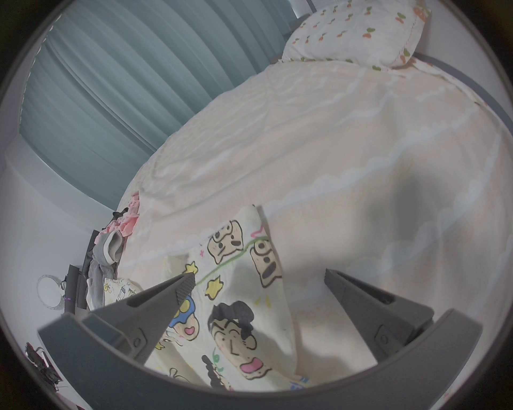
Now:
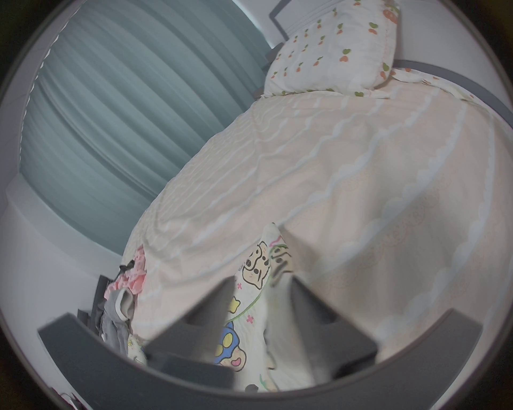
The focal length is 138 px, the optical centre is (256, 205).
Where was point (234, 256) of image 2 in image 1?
[231, 183]
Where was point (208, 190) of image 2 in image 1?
[212, 135]
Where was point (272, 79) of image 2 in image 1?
[293, 45]
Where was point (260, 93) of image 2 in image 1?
[277, 58]
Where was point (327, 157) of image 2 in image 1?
[337, 107]
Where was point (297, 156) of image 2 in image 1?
[308, 105]
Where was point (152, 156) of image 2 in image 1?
[156, 109]
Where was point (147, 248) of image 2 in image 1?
[142, 193]
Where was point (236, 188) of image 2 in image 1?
[242, 130]
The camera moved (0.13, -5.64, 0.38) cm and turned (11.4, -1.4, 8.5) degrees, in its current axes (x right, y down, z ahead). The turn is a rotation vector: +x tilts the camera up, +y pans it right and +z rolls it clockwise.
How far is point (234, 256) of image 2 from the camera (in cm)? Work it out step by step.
Same point in image 1: (231, 183)
Lens distortion: small
Corrected for the turn = (231, 183) rotated by (-11.4, 1.4, -8.5) degrees = (234, 214)
Parallax in y = 214 - 256 = -42 px
Pixels from centre = 214 - 205 = 9 px
Depth = (focal length * move down - pixels from centre * move ahead) / parallax = (138 * (-5.64) - 9 * 0.38) / (-42) = (-778.32 - 3.42) / (-42) = -781.74 / (-42) = 18.6 cm
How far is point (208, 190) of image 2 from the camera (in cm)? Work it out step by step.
Same point in image 1: (212, 135)
Lens distortion: too large to triangulate
Depth by eye: about 36.0 cm
